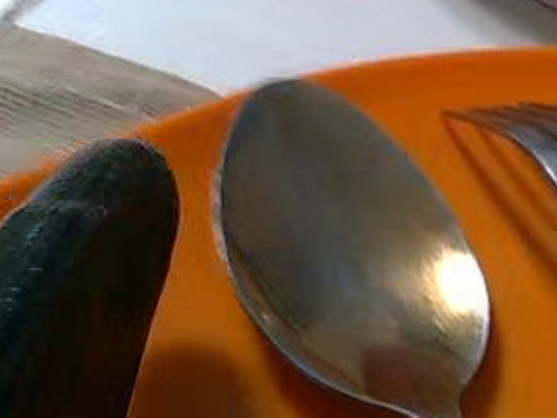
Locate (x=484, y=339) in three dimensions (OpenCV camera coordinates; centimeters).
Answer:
(2.9, 1.8, 11.1)

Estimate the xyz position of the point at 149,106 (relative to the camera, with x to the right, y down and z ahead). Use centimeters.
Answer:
(-2.5, -2.0, 15.5)

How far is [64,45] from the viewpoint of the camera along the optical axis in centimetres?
16.7

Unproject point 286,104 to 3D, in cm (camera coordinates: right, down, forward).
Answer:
(0.1, -1.8, 13.4)

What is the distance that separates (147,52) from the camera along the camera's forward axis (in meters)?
0.169

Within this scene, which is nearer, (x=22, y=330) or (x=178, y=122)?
(x=22, y=330)

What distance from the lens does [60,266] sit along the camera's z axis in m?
0.072

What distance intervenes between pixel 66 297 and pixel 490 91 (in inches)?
4.18

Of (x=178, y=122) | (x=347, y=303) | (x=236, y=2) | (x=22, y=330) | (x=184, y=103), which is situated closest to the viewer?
(x=22, y=330)

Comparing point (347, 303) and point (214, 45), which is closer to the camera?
point (347, 303)

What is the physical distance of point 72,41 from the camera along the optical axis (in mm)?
168

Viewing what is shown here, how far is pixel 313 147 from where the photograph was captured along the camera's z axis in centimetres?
13.0

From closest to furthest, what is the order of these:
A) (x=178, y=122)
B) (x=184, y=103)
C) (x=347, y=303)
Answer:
(x=347, y=303) → (x=178, y=122) → (x=184, y=103)

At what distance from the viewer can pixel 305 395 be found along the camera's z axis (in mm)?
107

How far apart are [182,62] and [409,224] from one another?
71 mm

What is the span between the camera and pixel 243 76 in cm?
16.7

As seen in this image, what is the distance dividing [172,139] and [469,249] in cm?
5.3

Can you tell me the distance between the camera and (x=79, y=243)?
7.5 centimetres

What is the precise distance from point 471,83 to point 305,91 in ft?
0.122

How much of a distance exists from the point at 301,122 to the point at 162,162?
43mm

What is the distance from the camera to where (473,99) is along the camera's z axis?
150 millimetres

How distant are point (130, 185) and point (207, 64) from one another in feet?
0.286
